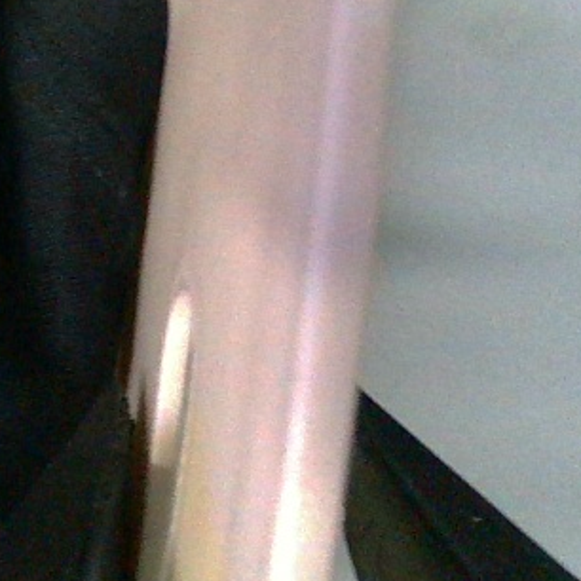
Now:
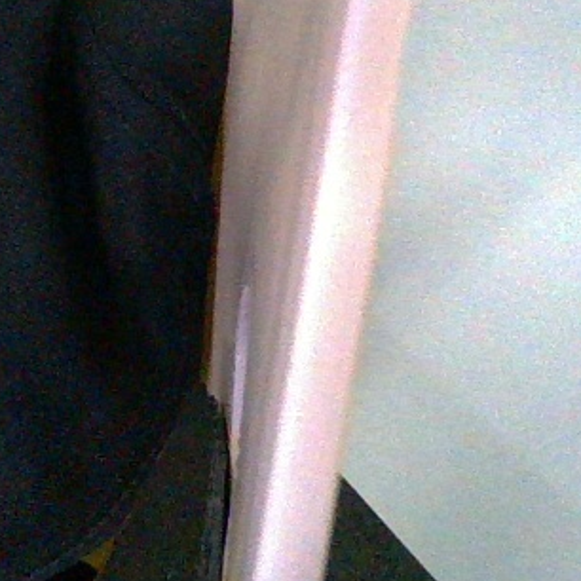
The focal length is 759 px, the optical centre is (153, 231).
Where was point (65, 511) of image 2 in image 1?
moved
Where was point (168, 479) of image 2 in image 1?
on the gripper
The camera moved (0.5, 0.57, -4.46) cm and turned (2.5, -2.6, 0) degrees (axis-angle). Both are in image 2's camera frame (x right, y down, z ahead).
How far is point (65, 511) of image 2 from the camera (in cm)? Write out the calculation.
Match in image 1: it moved, so can't triangulate
Estimated depth ≈ 11.4 cm
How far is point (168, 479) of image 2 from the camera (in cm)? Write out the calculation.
Match in image 1: it moves with the camera, so can't triangulate
Estimated depth ≈ 7.8 cm
